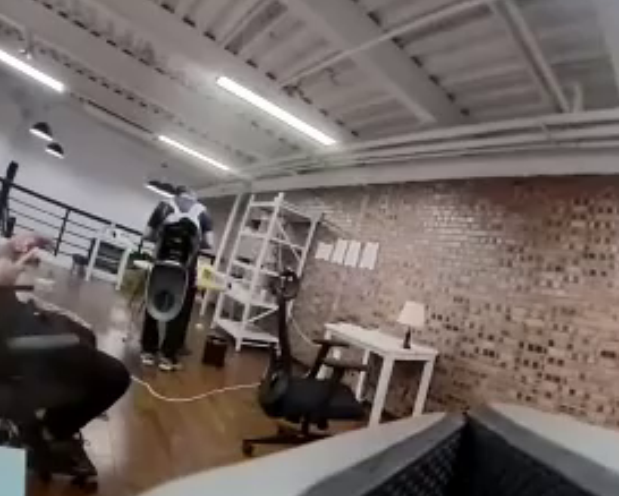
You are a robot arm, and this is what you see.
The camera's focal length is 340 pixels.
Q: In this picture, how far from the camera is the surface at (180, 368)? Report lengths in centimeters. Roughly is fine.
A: 312
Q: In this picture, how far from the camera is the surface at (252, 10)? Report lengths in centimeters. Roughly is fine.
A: 263
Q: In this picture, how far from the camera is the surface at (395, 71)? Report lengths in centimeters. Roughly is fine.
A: 238
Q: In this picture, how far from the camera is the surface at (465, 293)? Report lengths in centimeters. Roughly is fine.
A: 253
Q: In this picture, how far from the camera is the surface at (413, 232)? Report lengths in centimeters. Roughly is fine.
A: 321
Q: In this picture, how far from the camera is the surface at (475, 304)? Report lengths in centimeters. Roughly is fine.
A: 243
